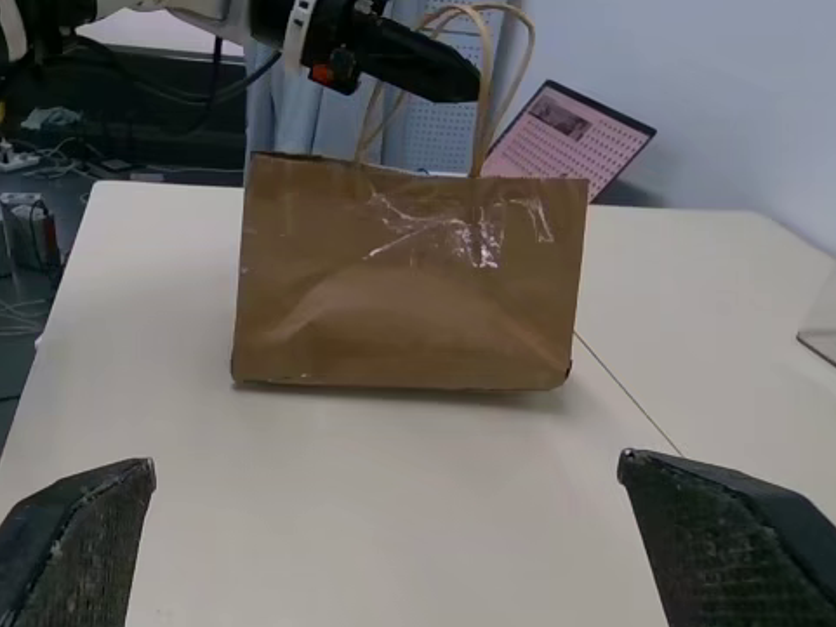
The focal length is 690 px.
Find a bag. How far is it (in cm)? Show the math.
Position in the image: (386, 277)
Edge pixels: (246, 208), (585, 225)
Apparent span = sqrt((585 - 246)^2 + (225 - 208)^2) = 339 px
Real span ≈ 19.4 cm
Depth = focal length * real span / apparent span = 690 * 19.4 / 339 = 39.5 cm
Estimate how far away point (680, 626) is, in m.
0.086
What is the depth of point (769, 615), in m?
0.069
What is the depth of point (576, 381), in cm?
43.6
